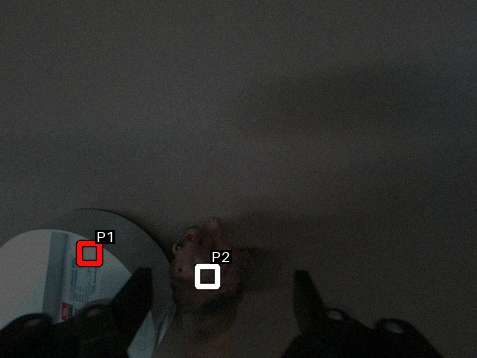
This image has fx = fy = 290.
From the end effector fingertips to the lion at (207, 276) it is 5.3 cm.
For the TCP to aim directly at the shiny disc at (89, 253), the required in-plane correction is 8.0 cm left and 1.9 cm up.
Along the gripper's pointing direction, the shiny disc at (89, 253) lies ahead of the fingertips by 0.8 cm.
